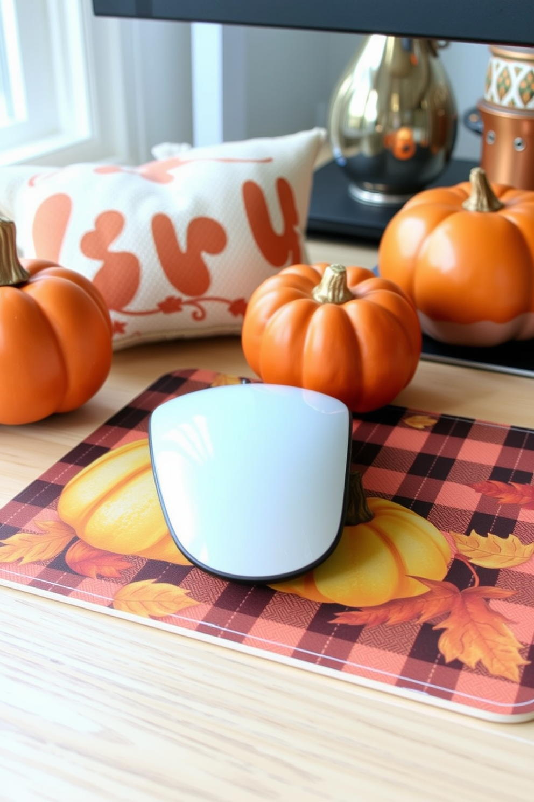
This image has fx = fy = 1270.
the large orange pumpkin at pixel (333, 333) actual length: 80 millimeters
true width of the white computer mouse: 77 millimeters
spatial distance the large orange pumpkin at pixel (333, 333) to the white computer mouse at pixel (253, 478): 112 millimeters
the large orange pumpkin at pixel (333, 333) depth from viewpoint: 553 millimeters
the white computer mouse camera range: 463 millimeters
